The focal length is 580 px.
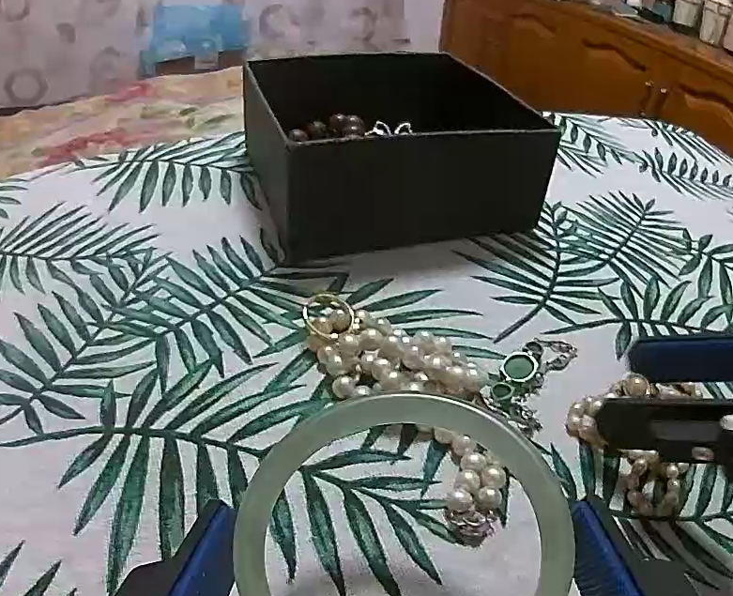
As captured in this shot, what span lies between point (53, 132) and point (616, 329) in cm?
124.4

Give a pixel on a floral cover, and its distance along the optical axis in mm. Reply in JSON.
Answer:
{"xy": [32, 133], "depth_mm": 1104}

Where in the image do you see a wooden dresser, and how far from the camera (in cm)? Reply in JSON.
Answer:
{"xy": [689, 86], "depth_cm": 121.9}

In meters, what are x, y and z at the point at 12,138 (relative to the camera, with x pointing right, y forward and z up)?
(-0.792, 1.086, 0.375)

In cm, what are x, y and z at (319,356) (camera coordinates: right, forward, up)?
(-1.7, 20.3, -2.0)

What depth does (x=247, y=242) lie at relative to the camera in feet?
0.86

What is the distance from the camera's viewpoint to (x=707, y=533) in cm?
15.4

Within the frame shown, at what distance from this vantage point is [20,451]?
0.542ft

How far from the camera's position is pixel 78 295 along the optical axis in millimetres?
229

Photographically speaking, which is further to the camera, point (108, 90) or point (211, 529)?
point (108, 90)

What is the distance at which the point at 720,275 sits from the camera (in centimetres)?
27.4

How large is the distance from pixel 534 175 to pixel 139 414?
7.85 inches

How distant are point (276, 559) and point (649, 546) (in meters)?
0.11

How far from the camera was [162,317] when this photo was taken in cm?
22.0

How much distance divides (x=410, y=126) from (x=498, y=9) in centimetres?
181.9

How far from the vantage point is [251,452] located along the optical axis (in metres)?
0.17

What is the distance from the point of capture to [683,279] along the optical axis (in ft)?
0.87

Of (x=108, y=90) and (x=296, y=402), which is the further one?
(x=108, y=90)

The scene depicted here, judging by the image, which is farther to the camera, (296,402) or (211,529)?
(296,402)
